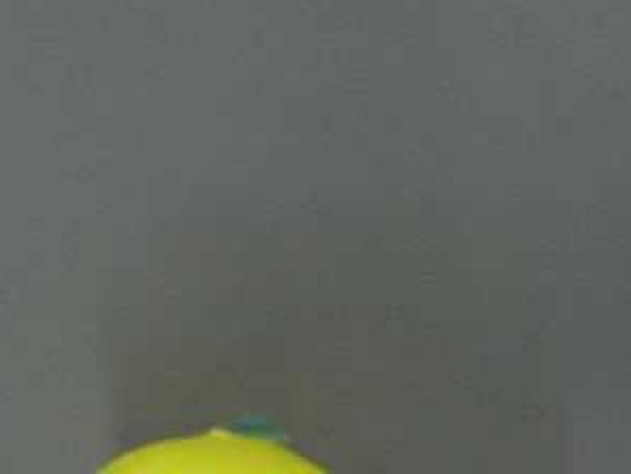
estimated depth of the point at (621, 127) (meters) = 0.18
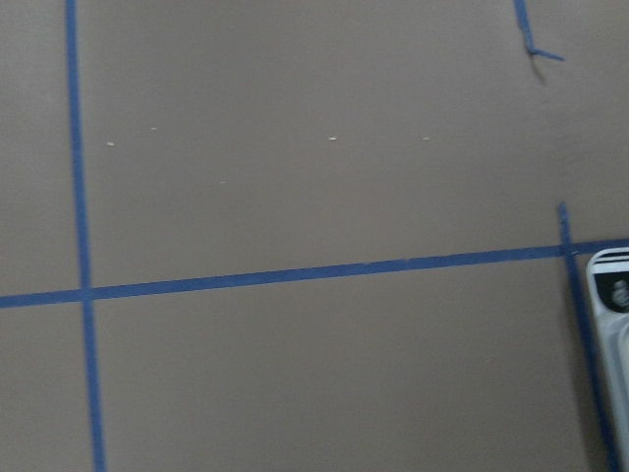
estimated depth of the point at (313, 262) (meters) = 0.38
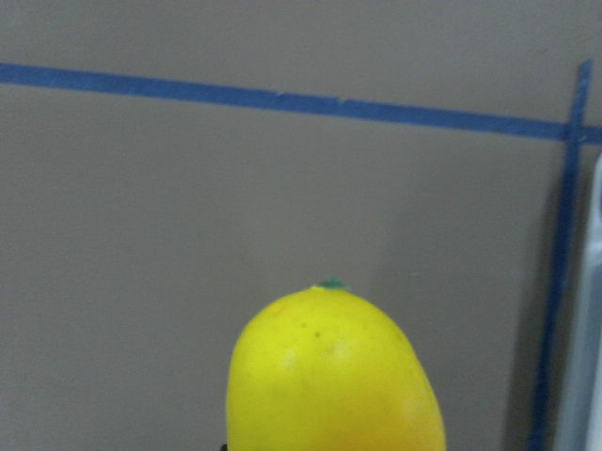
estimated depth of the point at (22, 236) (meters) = 0.21
